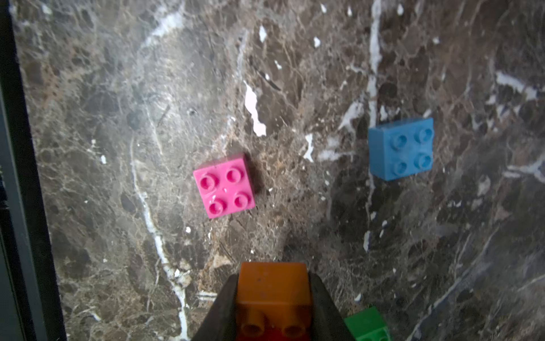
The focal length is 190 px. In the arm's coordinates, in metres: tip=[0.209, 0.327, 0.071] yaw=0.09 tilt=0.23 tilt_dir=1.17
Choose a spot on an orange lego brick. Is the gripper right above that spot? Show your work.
Orange lego brick: at (274, 288)
Spot straight below the gripper: (271, 284)
Gap right in the image ≈ 0.000 m
Gap up in the image ≈ 0.011 m (measured in the arm's xy plane; from this camera angle, the point appears below the landing spot)
Image right, in the arm's axes = (cos(yaw), sin(yaw)) = (cos(0.09), sin(0.09)) = (0.996, 0.090)
Image up, in the arm's axes = (-sin(yaw), cos(yaw)) = (-0.090, 0.996)
Move = gap right × image right + gap up × image up = 0.000 × (0.996, 0.090) + 0.011 × (-0.090, 0.996) = (-0.001, 0.011) m
Target = tip + move = (0.209, 0.327) + (-0.001, 0.011) = (0.208, 0.338) m
Length of the move = √((-0.001)² + 0.011²) = 0.011 m
Lined up (within 0.02 m)? 0.011 < 0.02, so yes
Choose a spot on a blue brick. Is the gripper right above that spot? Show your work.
Blue brick: at (400, 149)
Spot straight below the gripper: (271, 284)
Gap right in the image ≈ 0.085 m
Gap up in the image ≈ 0.058 m
Image right, in the arm's axes = (cos(yaw), sin(yaw)) = (cos(0.09), sin(0.09)) = (0.996, 0.090)
Image up, in the arm's axes = (-sin(yaw), cos(yaw)) = (-0.090, 0.996)
Move = gap right × image right + gap up × image up = 0.085 × (0.996, 0.090) + 0.058 × (-0.090, 0.996) = (0.079, 0.065) m
Target = tip + move = (0.209, 0.327) + (0.079, 0.065) = (0.288, 0.392) m
Length of the move = √(0.079² + 0.065²) = 0.102 m
Lined up (within 0.02 m)? 0.102 ≥ 0.02, so no
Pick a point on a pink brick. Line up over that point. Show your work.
Pink brick: at (224, 185)
Spot straight below the gripper: (271, 284)
Gap right in the image ≈ -0.026 m
Gap up in the image ≈ 0.036 m
Image right, in the arm's axes = (cos(yaw), sin(yaw)) = (cos(0.09), sin(0.09)) = (0.996, 0.090)
Image up, in the arm's axes = (-sin(yaw), cos(yaw)) = (-0.090, 0.996)
Move = gap right × image right + gap up × image up = -0.026 × (0.996, 0.090) + 0.036 × (-0.090, 0.996) = (-0.029, 0.034) m
Target = tip + move = (0.209, 0.327) + (-0.029, 0.034) = (0.180, 0.361) m
Length of the move = √((-0.029)² + 0.034²) = 0.045 m
Lined up to begin with (within 0.02 m)? 0.045 ≥ 0.02, so no
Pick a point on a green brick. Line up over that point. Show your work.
Green brick: at (369, 324)
Spot straight below the gripper: (271, 284)
Gap right in the image ≈ 0.096 m
Gap up in the image ≈ -0.094 m
Image right, in the arm's axes = (cos(yaw), sin(yaw)) = (cos(0.09), sin(0.09)) = (0.996, 0.090)
Image up, in the arm's axes = (-sin(yaw), cos(yaw)) = (-0.090, 0.996)
Move = gap right × image right + gap up × image up = 0.096 × (0.996, 0.090) + (-0.094) × (-0.090, 0.996) = (0.104, -0.085) m
Target = tip + move = (0.209, 0.327) + (0.104, -0.085) = (0.313, 0.242) m
Length of the move = √(0.104² + (-0.085)²) = 0.134 m
Lined up to begin with (within 0.02 m)? 0.134 ≥ 0.02, so no
